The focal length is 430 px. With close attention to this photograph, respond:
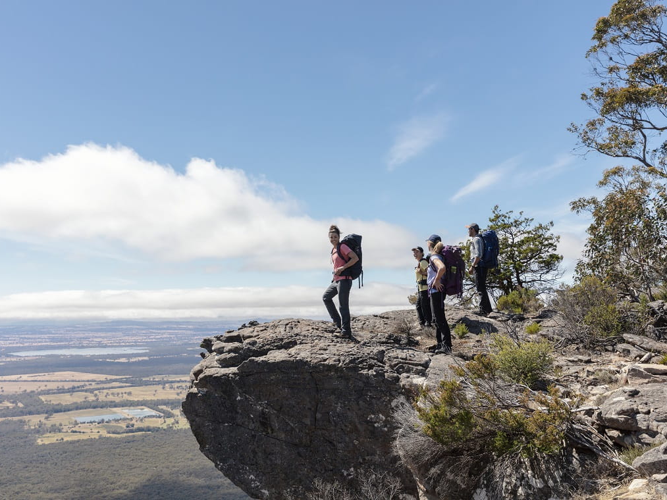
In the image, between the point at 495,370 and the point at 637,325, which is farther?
the point at 637,325

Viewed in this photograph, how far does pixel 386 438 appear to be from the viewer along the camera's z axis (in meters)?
8.15

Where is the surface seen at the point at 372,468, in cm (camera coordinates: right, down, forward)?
(76, 426, 837)

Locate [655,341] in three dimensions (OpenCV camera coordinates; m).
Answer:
(6.92, 1.97, 9.02)

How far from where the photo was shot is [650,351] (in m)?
8.44

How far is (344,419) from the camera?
8.43m

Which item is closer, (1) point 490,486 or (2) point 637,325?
(1) point 490,486

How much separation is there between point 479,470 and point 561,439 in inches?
58.3

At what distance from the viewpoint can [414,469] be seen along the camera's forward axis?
23.3ft

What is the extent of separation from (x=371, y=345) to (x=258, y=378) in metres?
2.44

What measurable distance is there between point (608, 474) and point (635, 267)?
454 inches

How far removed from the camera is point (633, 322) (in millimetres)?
10062

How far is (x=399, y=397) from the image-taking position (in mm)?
7803

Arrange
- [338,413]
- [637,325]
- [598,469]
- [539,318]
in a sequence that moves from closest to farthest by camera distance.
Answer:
[598,469]
[338,413]
[637,325]
[539,318]

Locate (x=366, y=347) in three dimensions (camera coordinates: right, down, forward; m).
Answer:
(0.69, 2.02, 8.96)

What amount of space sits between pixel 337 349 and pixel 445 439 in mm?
3233

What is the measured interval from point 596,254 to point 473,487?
41.4ft

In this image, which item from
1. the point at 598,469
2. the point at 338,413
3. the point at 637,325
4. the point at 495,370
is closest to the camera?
the point at 598,469

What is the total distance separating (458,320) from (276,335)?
522cm

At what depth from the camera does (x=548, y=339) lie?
1014 centimetres

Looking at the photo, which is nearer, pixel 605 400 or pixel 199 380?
pixel 605 400

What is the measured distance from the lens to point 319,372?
856 centimetres

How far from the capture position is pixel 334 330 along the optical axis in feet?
33.5
